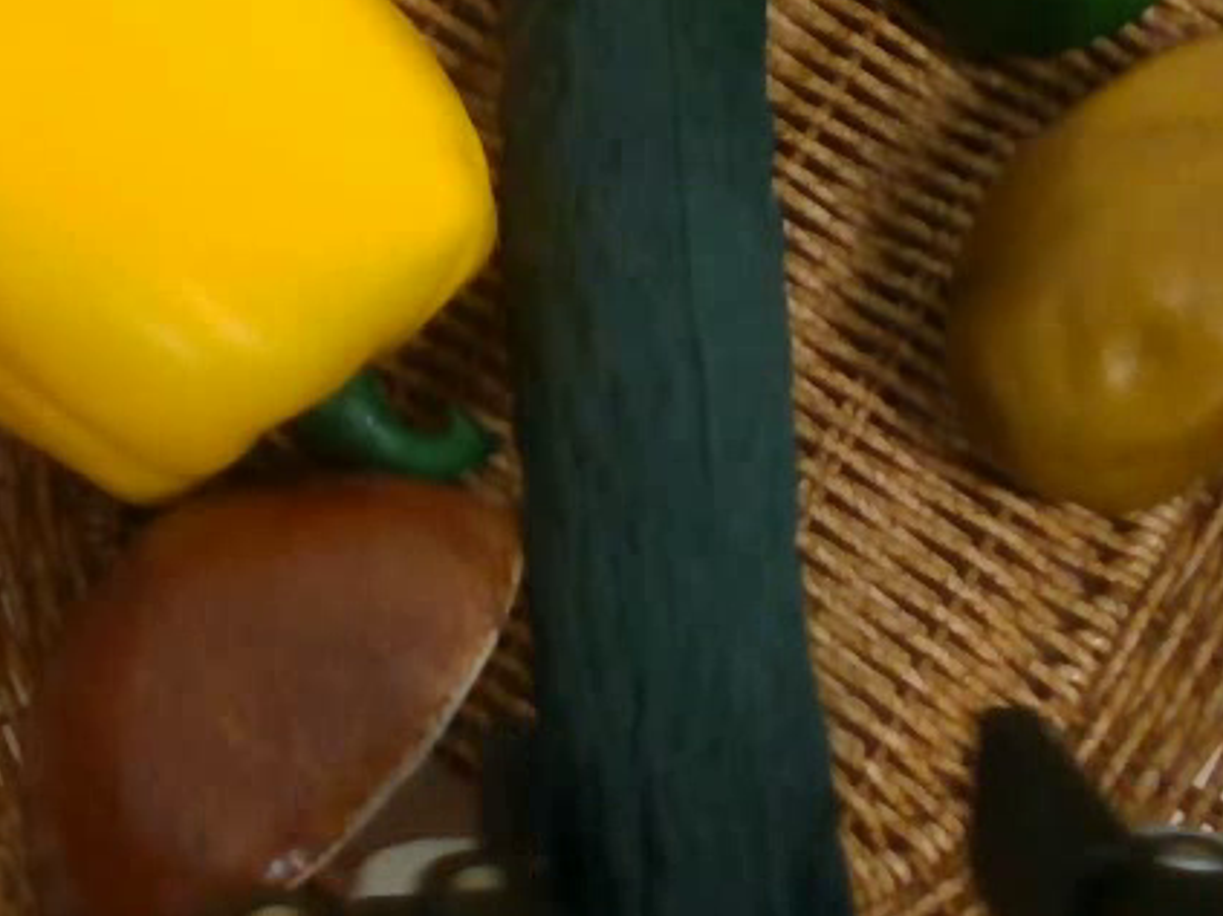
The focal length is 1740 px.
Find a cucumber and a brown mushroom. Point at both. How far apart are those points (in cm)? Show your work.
Cucumber: pixel (666, 458), depth: about 21.9 cm
Brown mushroom: pixel (250, 718), depth: about 20.6 cm
Offset across the image: about 6.0 cm
Depth offset = 21.9 - 20.6 = 1.3 cm
Straight-line distance = sqrt(offset across the image^2 + depth offset^2) = sqrt(6.0^2 + 1.3^2) = 6.1 cm
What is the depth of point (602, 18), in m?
0.250
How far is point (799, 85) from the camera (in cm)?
29.8
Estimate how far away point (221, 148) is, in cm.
21.1
